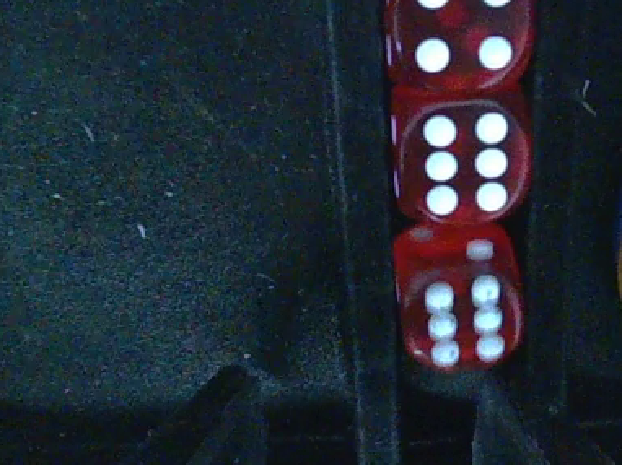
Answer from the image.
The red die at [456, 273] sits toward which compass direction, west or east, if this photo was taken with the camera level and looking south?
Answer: west
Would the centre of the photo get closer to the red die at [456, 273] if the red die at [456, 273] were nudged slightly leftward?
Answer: yes
